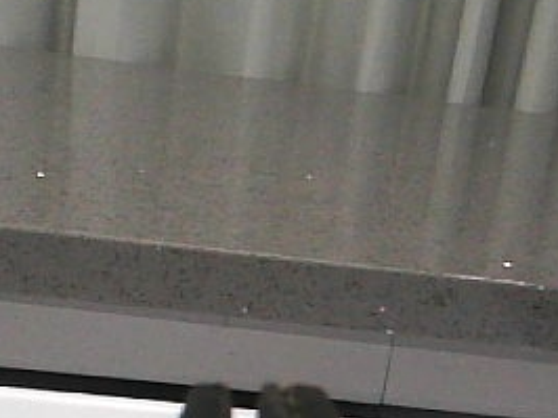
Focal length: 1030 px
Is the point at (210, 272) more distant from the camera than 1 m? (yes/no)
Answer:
no
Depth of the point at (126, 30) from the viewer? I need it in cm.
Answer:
Looks like 117 cm.
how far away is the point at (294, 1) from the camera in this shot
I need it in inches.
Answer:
The depth is 47 in.
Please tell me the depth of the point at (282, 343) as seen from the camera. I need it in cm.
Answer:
60 cm.
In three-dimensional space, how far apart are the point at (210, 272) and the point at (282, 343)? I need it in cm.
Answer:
approx 6 cm
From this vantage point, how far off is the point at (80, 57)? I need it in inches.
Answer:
It's 46 in away.
